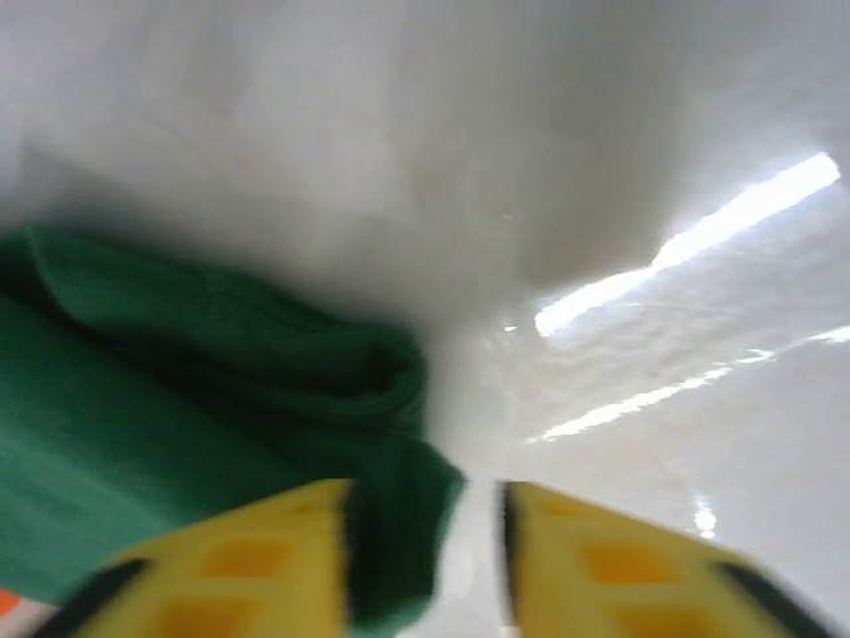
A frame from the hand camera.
[request] How far away from the viewer does the green cloth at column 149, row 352 sit? Use cm. A rough figure will do. Answer in JSON.
[reply] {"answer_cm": 10}
[request] Is the green cloth left or right of the gripper, and by how much? Use cm. A rough figure will do. Answer in JSON. Count right as positive.
[reply] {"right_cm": -6}
[request] Which vertical way does the arm shift, in its camera's picture, to aim straight at the green cloth? Answer in JSON.
[reply] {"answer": "up"}
